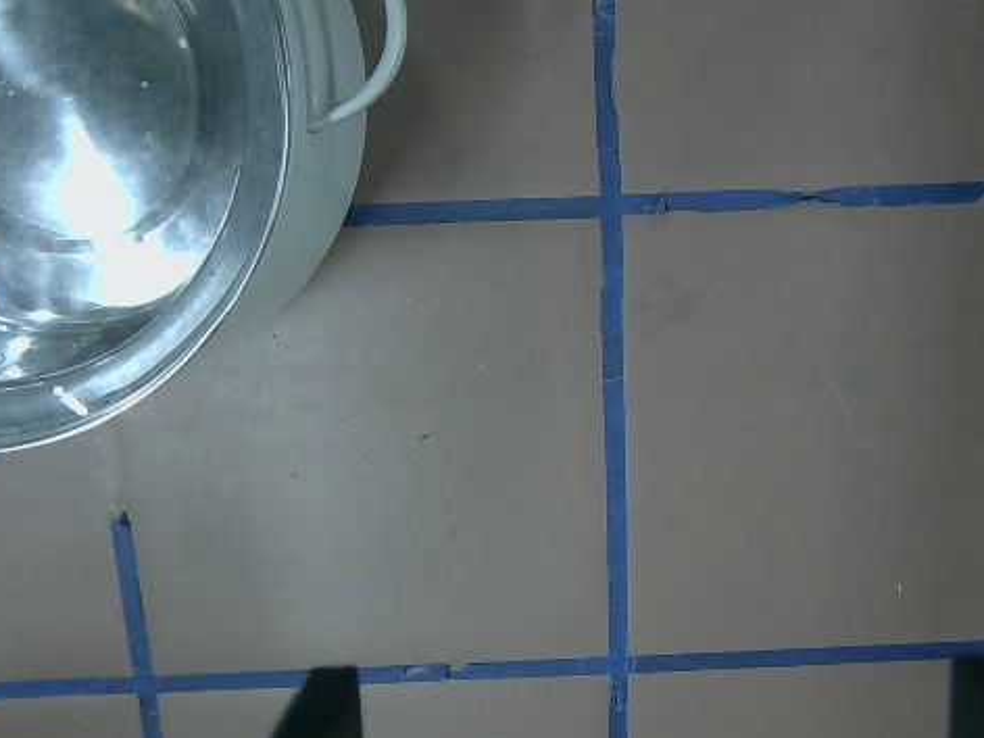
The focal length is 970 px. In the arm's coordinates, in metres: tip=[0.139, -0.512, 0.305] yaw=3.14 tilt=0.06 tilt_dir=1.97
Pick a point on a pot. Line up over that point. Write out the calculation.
Pot: at (140, 92)
Spot straight below the gripper: (588, 345)
Error right in the image ~ -0.181 m
Error up in the image ~ 0.120 m
Image right, in the arm's axes = (cos(yaw), sin(yaw)) = (cos(3.14), sin(3.14)) = (-1.000, 0.002)
Image up, in the arm's axes = (-sin(yaw), cos(yaw)) = (-0.002, -1.000)
Move = error right * image right + error up * image up = -0.181 * (-1.000, 0.002) + 0.120 * (-0.002, -1.000) = (0.181, -0.120) m
Goal = tip + move = (0.139, -0.512) + (0.181, -0.120) = (0.320, -0.632) m
Length of the move = sqrt(0.181**2 + (-0.120)**2) = 0.217 m
Lined up already (within 0.02 m)? 0.217 >= 0.02, so no
